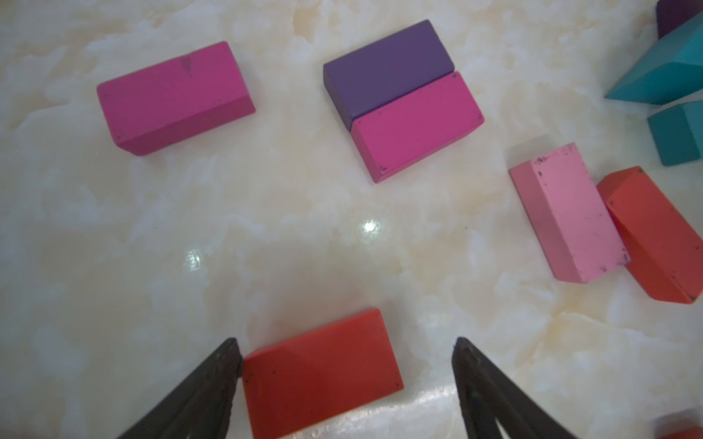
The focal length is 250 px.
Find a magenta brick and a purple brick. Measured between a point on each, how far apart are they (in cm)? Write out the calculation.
Magenta brick: pixel (186, 95), depth ≈ 11.0 cm
Purple brick: pixel (384, 70), depth ≈ 11.9 cm
Difference across the image ≈ 9.0 cm
Depth difference = 11.9 - 11.0 = 0.9 cm
Straight-line distance = √(difference across the image² + depth difference²) = √(9.0² + 0.9²) = 9.0 cm
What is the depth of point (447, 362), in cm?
11.9
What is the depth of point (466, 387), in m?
0.09
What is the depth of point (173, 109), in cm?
10.8
